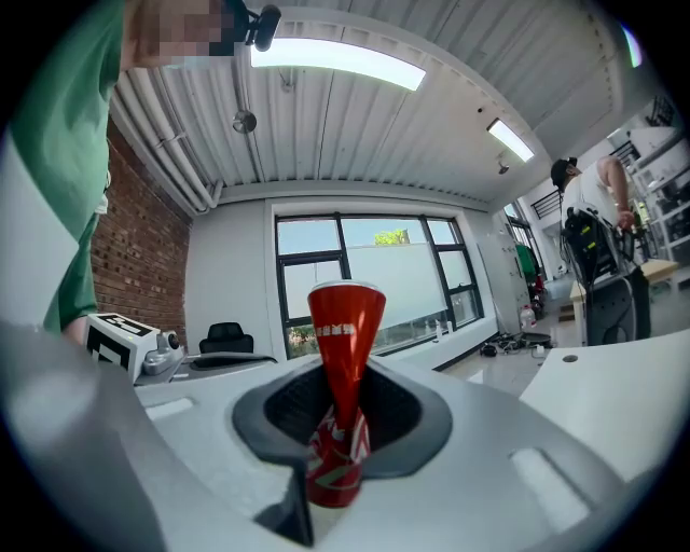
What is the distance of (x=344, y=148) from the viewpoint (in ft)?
5.356

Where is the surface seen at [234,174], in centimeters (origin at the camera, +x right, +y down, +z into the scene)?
(-141.4, -131.7, 162.9)

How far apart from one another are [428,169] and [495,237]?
1677mm

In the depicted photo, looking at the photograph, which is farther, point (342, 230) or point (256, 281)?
point (342, 230)

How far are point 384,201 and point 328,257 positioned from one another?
125.3 centimetres

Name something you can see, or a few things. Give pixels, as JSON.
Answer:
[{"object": "can", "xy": [342, 355]}]

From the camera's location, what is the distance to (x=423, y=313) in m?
2.416

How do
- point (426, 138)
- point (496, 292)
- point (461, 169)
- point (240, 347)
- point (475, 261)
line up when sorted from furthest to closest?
point (475, 261)
point (496, 292)
point (461, 169)
point (426, 138)
point (240, 347)

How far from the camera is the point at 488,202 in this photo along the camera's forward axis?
9.914ft

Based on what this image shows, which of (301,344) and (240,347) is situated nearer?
(240,347)

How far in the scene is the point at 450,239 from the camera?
298.6cm

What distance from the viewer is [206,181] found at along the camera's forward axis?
1.547 metres

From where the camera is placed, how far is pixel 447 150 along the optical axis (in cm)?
169.6

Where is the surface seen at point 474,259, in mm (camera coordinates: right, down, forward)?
(2562, -358, 2719)

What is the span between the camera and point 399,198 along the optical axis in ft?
8.041

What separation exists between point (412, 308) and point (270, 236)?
88.76 inches

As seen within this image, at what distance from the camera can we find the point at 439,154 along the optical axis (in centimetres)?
178.0

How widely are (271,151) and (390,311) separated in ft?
8.449
